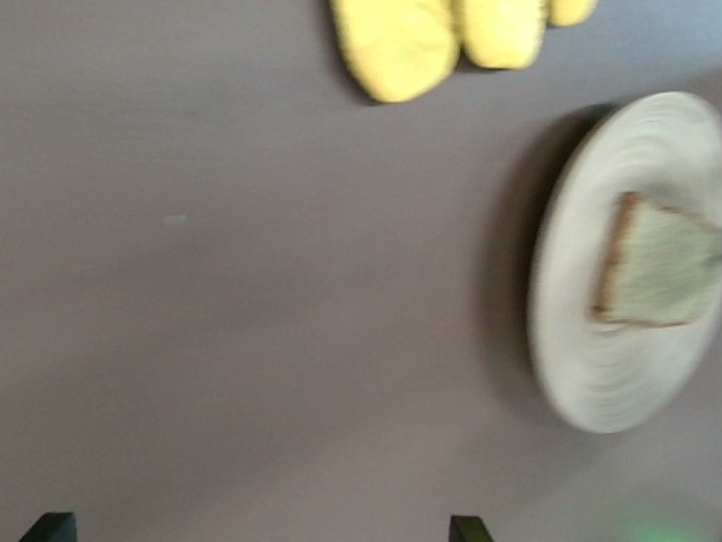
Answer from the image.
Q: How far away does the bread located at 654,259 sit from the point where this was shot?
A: 0.644 m
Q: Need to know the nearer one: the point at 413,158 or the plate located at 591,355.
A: The point at 413,158
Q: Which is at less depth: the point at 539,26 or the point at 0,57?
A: The point at 0,57
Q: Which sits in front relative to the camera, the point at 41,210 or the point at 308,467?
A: The point at 41,210
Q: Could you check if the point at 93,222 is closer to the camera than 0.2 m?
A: No
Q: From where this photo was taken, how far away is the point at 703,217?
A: 0.683 m
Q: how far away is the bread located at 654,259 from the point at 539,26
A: 0.281 m
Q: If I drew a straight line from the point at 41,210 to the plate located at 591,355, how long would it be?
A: 0.497 m
